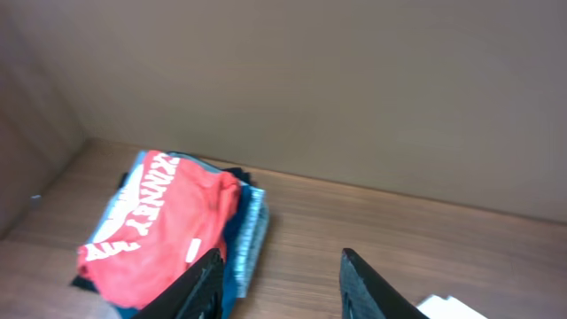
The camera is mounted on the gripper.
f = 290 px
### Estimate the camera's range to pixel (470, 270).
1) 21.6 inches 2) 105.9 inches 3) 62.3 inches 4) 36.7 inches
1

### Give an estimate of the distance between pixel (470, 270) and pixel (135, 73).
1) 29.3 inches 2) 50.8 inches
1

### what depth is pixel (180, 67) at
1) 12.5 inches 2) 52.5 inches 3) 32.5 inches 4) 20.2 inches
4

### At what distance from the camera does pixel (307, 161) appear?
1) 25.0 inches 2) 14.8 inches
1

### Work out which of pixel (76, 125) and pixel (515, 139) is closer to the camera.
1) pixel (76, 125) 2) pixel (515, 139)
2

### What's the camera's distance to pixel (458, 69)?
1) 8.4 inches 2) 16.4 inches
2

